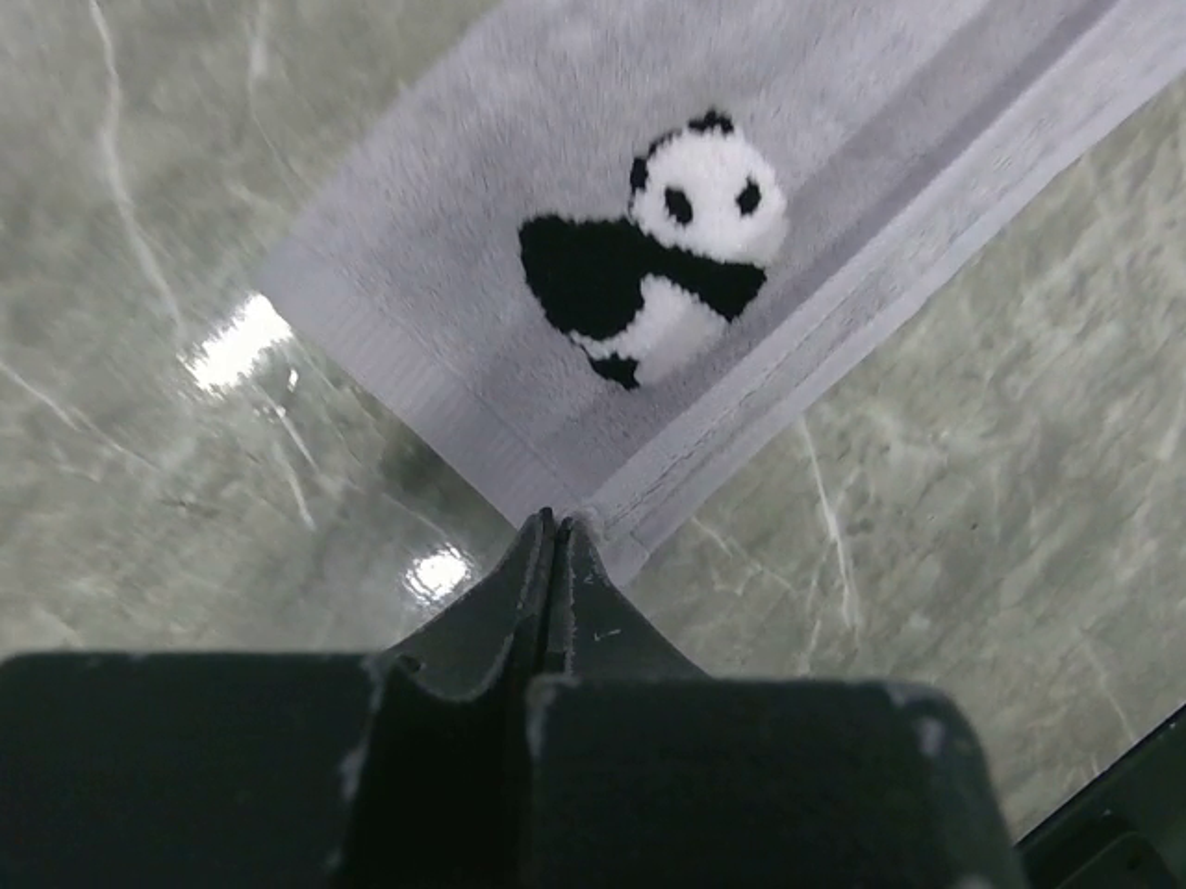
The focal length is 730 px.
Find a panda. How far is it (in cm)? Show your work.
Position in the image: (643, 287)
Endpoints: (553, 326), (777, 185)
Size in the image = sqrt((777 - 553)^2 + (326 - 185)^2) = 265 px
Real size: about 6.9 cm
Distance = focal length * real size / size in the image = 730 * 6.9 / 265 = 19.0 cm
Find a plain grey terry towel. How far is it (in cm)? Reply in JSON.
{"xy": [908, 121], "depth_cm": 18.9}
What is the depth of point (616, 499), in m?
0.199
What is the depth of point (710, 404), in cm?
19.7
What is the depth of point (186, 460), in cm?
17.7
